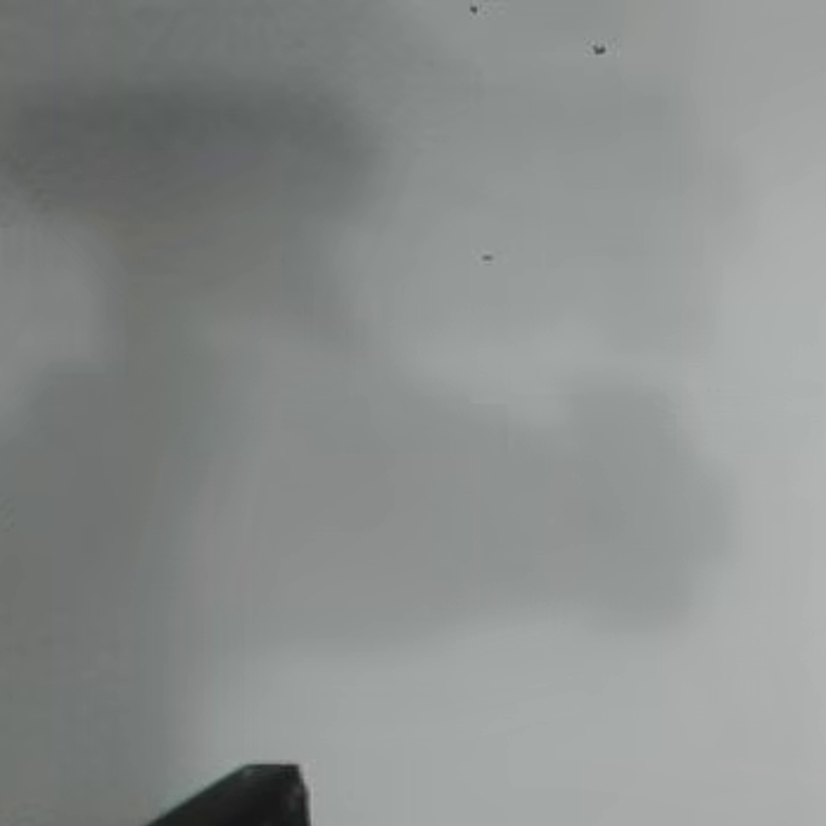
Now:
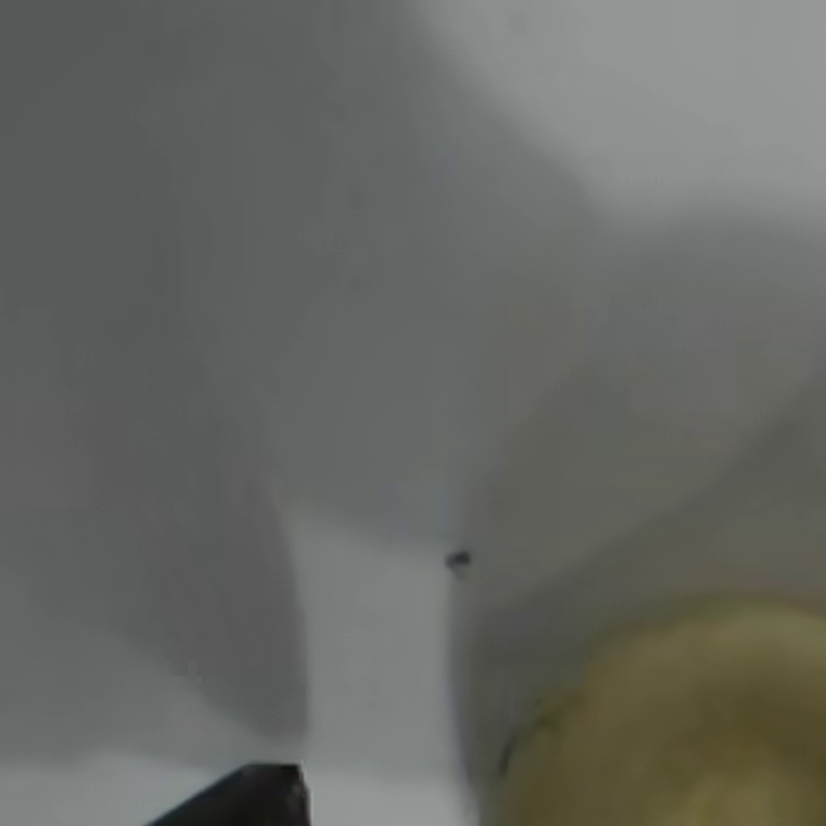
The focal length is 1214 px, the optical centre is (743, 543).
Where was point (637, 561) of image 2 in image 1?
out of view
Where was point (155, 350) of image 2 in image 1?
out of view
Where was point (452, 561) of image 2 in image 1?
out of view
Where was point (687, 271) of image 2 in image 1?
out of view
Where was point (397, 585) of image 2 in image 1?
out of view
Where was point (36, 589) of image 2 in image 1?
out of view
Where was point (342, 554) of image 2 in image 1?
out of view
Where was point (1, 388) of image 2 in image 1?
out of view
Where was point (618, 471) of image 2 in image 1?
out of view
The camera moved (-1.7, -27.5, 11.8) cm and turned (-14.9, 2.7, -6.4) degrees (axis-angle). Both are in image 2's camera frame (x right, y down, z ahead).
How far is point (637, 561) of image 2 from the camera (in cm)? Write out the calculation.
Match in image 1: out of view, so can't triangulate
Estimated depth ≈ 12.3 cm
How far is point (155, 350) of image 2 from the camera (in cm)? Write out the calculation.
Match in image 1: out of view, so can't triangulate
Estimated depth ≈ 12.0 cm
